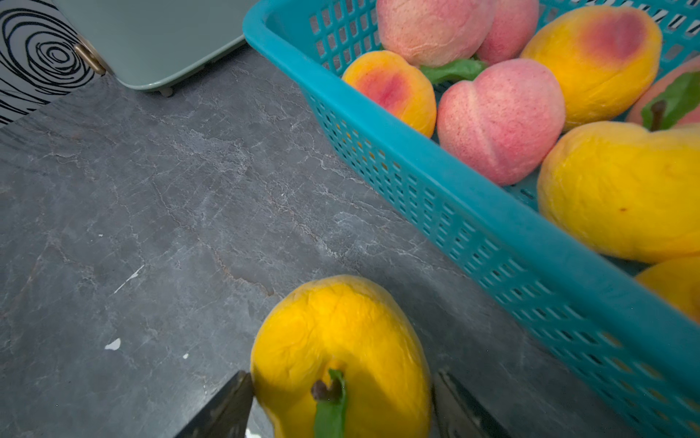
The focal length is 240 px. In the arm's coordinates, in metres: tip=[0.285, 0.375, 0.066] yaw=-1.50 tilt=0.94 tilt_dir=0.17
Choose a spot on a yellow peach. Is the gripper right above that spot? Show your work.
Yellow peach: at (338, 329)
Going straight down, the gripper lands at: (344, 357)
Gap right in the picture ≈ -0.001 m
Gap up in the picture ≈ 0.009 m
Picture right, in the arm's axes = (cos(yaw), sin(yaw)) = (cos(-1.50), sin(-1.50)) = (0.071, -0.997)
Picture up, in the arm's axes = (-sin(yaw), cos(yaw)) = (0.997, 0.071)
Move = gap right × picture right + gap up × picture up = -0.001 × (0.071, -0.997) + 0.009 × (0.997, 0.071) = (0.009, 0.002) m
New position = tip + move = (0.285, 0.375) + (0.009, 0.002) = (0.294, 0.377) m
Distance to move = √(0.009² + 0.002²) = 0.009 m
Lined up (within 0.02 m)? 0.009 < 0.02, so yes
